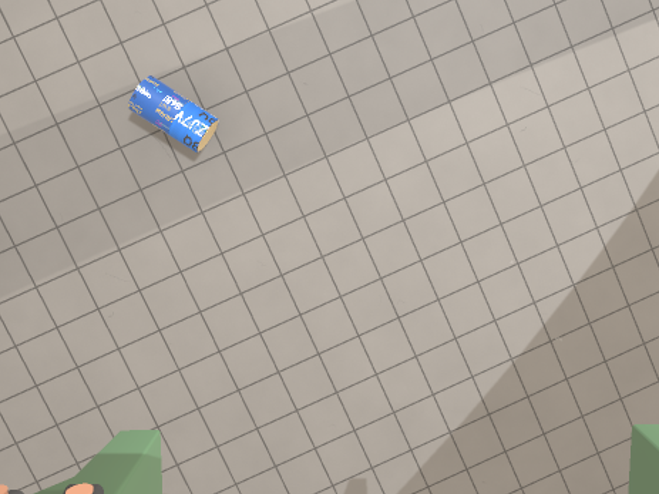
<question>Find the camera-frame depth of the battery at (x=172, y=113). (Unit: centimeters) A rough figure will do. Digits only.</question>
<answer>37</answer>
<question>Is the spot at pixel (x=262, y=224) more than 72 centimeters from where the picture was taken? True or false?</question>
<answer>False</answer>
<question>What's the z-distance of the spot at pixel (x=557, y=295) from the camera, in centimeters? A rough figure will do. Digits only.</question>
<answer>42</answer>
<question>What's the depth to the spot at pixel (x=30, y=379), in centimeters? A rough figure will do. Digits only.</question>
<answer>42</answer>
